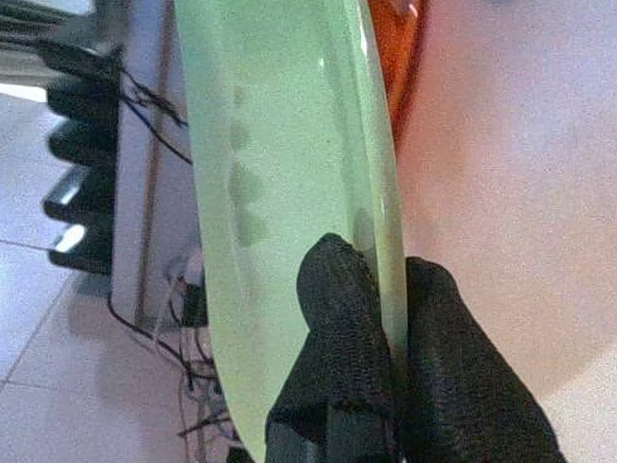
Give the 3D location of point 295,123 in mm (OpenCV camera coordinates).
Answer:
(-4, -35, 170)

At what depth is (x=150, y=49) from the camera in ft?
1.909

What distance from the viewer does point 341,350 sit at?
0.067m

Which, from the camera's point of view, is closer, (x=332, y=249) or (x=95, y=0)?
(x=332, y=249)

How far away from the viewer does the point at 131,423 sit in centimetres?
70.3

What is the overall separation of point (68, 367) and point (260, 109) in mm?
689

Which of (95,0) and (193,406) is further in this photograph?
(193,406)

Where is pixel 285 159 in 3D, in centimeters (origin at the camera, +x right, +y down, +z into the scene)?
(-0.8, -2.4, 17.9)

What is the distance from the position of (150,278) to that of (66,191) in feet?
0.570

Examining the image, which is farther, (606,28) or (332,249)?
(606,28)

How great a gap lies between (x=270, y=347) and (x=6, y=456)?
1.978 feet

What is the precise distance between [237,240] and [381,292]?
145mm

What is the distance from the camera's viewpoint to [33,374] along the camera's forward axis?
72.7cm

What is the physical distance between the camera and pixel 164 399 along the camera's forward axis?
0.740 metres

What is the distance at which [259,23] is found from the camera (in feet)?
0.577

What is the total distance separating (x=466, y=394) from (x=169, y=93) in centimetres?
61.7

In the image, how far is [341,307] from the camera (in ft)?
0.244

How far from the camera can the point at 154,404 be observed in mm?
731

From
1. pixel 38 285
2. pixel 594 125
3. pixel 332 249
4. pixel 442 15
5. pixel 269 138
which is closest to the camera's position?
pixel 332 249

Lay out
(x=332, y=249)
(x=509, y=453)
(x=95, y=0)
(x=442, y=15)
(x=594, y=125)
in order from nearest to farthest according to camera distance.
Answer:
(x=509, y=453) → (x=332, y=249) → (x=594, y=125) → (x=442, y=15) → (x=95, y=0)

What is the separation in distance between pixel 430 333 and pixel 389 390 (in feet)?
0.034

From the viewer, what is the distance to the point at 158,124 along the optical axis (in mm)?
631

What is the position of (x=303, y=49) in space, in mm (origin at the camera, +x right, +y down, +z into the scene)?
(-1, -55, 158)
